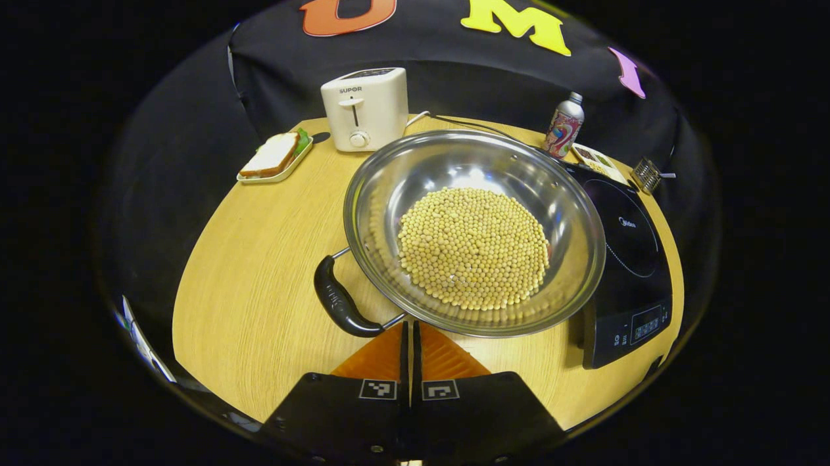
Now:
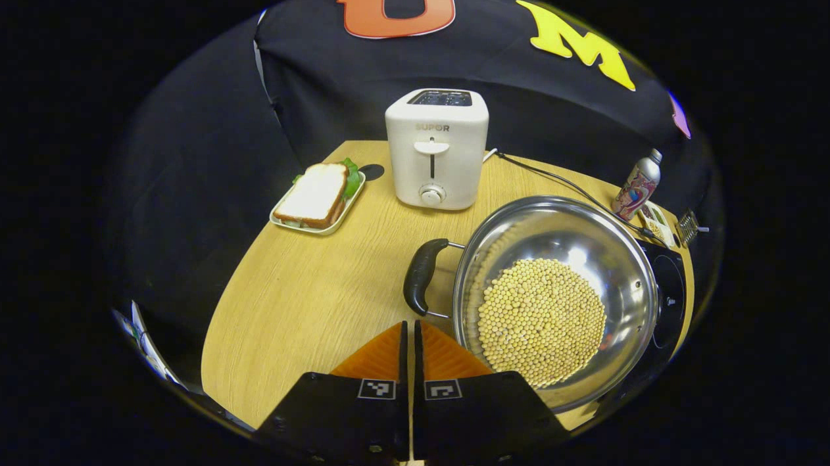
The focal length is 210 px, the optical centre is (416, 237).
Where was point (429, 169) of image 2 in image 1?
[354, 119]
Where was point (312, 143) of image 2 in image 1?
[273, 125]
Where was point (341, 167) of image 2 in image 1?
[294, 134]
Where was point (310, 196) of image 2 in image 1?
[269, 155]
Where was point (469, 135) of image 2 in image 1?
[380, 90]
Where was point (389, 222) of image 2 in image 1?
[328, 167]
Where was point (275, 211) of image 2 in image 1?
[241, 171]
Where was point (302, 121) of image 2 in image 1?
[265, 108]
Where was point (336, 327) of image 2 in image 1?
[279, 242]
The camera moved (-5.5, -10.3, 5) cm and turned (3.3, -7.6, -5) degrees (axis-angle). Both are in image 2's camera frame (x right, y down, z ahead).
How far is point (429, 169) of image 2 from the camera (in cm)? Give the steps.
Match in image 1: (354, 119)
Lens distortion: too large to triangulate
Depth ~ 23.5 cm
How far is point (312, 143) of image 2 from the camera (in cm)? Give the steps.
Match in image 1: (273, 125)
Lens distortion: too large to triangulate
Depth ~ 51.8 cm
